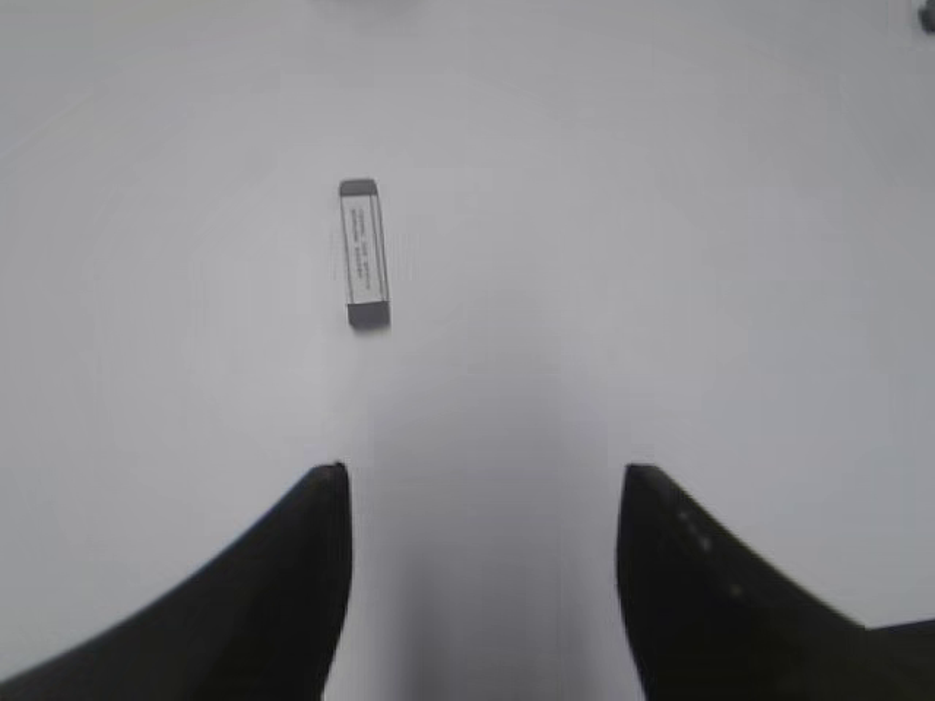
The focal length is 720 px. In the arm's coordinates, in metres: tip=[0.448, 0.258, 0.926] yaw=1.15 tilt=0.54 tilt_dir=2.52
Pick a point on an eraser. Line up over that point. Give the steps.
Eraser: pixel (365, 256)
Spot straight below the gripper: (434, 483)
Error right in the image ≈ -0.027 m
Error up in the image ≈ 0.081 m
Image right, in the arm's axes = (cos(yaw), sin(yaw)) = (cos(1.15), sin(1.15)) = (0.408, 0.913)
Image up, in the arm's axes = (-sin(yaw), cos(yaw)) = (-0.913, 0.408)
Move = error right × image right + error up × image up = -0.027 × (0.408, 0.913) + 0.081 × (-0.913, 0.408) = (-0.085, 0.008) m
Target = tip + move = (0.448, 0.258) + (-0.085, 0.008) = (0.363, 0.266) m
Length of the move = √((-0.085)² + 0.008²) = 0.085 m
Lined up to begin with (within 0.02 m)? 0.085 ≥ 0.02, so no
